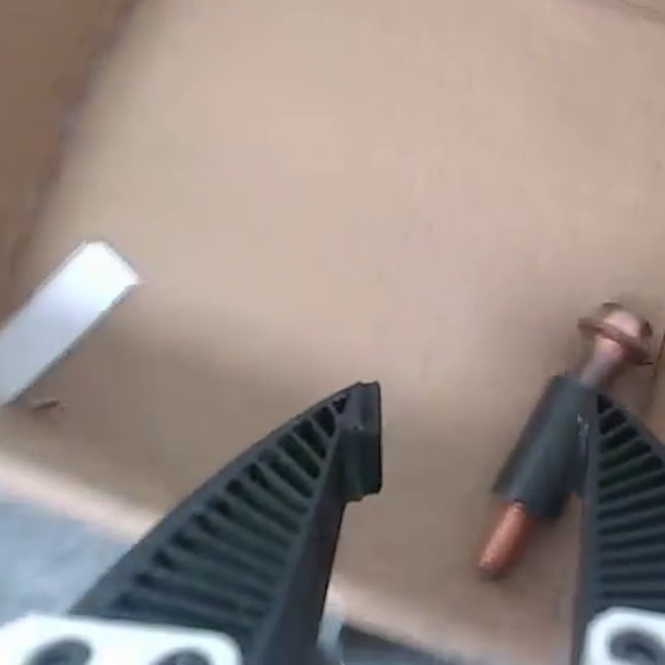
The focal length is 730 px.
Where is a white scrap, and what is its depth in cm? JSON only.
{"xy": [52, 319], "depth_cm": 20.5}
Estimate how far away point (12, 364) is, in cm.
20.3
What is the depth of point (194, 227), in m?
0.212
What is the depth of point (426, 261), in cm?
20.9
